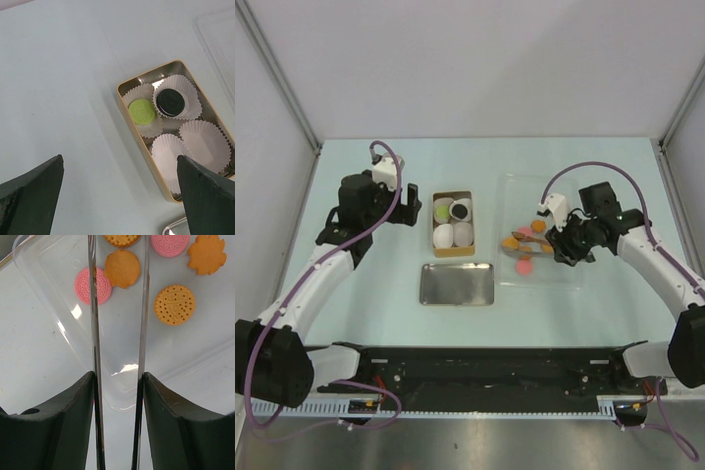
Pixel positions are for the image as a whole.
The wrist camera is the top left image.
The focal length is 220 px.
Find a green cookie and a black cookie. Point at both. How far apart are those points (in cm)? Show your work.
Green cookie: at (142, 111), depth ≈ 35.4 cm
Black cookie: at (169, 101), depth ≈ 34.8 cm
Offset in the image plane ≈ 4.6 cm
Depth offset = 35.4 - 34.8 = 0.6 cm
Total distance = √(offset in the image plane² + depth offset²) = √(4.6² + 0.6²) = 4.6 cm
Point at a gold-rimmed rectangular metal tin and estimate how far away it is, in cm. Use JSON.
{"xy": [162, 69], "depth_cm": 34.8}
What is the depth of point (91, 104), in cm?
37.4
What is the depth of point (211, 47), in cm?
40.3
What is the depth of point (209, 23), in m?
0.42
